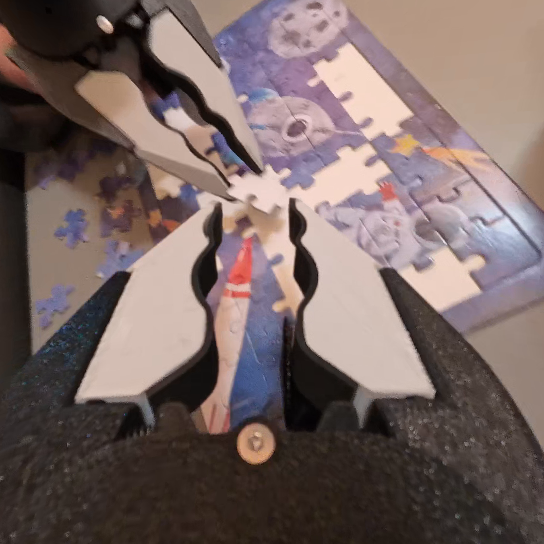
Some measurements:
Input: Which of these two is further from the camera: the surface at (112, 403), the surface at (113, 113)?
Output: surface at (113, 113)
Input: Tell me how far it is between the surface at (320, 141) and the surface at (538, 357). Give it in centimetres. Number only.
Output: 16.6
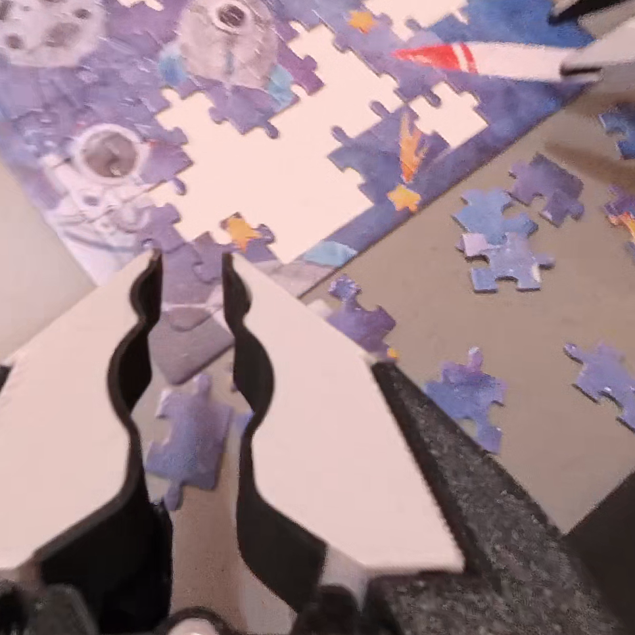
Input: Which of these two is further from the camera: the surface at (83, 498), the surface at (232, 442)?
Output: surface at (232, 442)
Input: Tell me how far it is between the surface at (77, 198) and the surface at (556, 511). Give it in centimetres. Number only.
Output: 22.5
